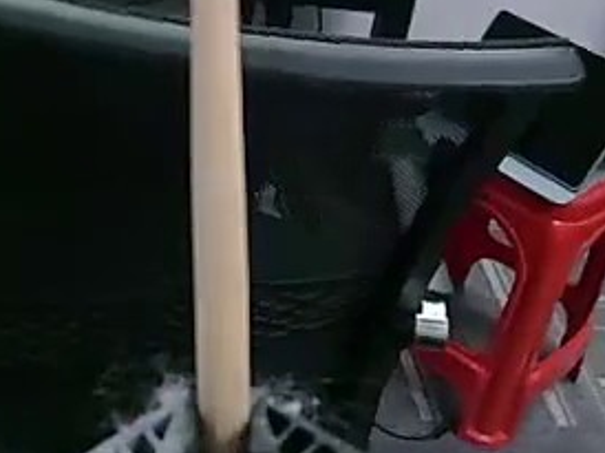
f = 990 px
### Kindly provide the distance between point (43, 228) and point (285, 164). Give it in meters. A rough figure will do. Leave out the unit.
0.19

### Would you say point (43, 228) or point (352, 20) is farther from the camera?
point (352, 20)

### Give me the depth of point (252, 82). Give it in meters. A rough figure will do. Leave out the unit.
0.51

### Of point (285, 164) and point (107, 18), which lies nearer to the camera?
point (107, 18)

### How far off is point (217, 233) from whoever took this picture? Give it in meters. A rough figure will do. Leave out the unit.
0.12

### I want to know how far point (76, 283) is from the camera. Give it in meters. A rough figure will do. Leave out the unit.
0.72

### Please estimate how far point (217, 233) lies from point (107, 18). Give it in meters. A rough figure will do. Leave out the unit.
0.39

